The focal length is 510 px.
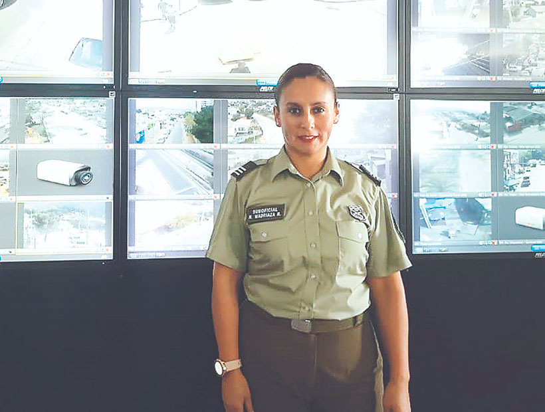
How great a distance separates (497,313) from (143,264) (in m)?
1.57

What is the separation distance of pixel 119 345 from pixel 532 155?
196cm

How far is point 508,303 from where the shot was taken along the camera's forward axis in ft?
7.42

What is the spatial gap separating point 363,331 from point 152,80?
130 centimetres

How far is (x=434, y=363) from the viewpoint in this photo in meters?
2.22

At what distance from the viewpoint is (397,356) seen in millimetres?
1513

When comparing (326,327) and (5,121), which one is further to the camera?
(5,121)

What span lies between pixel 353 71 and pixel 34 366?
1.82m

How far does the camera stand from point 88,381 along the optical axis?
2109 millimetres

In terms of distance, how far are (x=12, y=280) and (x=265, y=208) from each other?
123 cm

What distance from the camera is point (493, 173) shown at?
221 centimetres

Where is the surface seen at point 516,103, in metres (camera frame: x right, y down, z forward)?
(1.07, -0.45, 2.21)

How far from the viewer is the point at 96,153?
206 centimetres

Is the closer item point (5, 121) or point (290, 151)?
point (290, 151)

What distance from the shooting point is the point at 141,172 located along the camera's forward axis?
2.08m

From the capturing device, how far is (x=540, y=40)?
2219 millimetres

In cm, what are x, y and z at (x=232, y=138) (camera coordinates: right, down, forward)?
(-17, -28, 212)

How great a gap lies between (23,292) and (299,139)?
1.38 meters

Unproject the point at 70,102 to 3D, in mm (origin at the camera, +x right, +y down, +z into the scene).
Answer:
(-824, -424, 2057)

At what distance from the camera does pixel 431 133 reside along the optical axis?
218 centimetres
